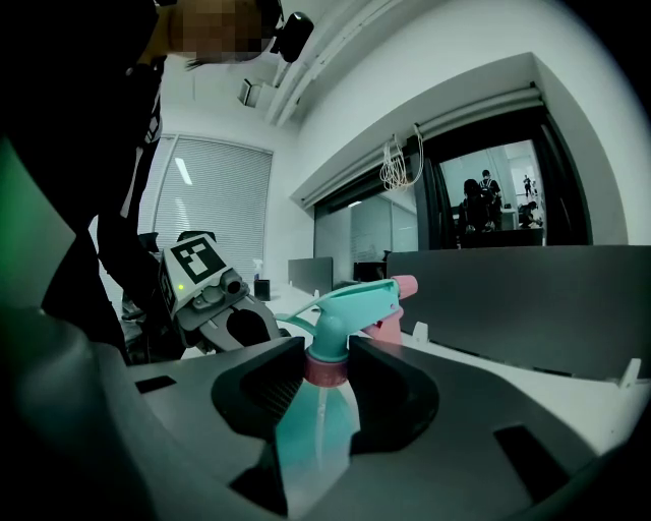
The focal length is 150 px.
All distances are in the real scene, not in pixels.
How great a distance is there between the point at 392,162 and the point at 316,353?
1.01 metres

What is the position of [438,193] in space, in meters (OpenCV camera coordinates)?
(0.639, -0.392, 0.723)

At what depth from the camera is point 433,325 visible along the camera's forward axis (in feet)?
1.10

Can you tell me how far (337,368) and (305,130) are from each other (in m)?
2.17

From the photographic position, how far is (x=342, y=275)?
2020 mm

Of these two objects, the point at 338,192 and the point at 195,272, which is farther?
the point at 338,192

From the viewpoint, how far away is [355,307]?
103mm

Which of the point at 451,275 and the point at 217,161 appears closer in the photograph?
the point at 451,275

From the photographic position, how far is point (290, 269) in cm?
140.4

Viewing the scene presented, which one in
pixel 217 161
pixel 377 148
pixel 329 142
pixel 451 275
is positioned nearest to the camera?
pixel 451 275

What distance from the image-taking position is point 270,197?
160.9 cm

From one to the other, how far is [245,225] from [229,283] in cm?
158.9

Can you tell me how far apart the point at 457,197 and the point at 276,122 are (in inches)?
87.04

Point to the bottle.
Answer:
(320, 426)

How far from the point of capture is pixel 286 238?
1.73 metres

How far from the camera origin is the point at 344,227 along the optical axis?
6.578ft

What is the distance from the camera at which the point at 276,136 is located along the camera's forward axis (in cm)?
157.7

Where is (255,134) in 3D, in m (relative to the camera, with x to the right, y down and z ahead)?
(-0.861, -1.548, 1.453)
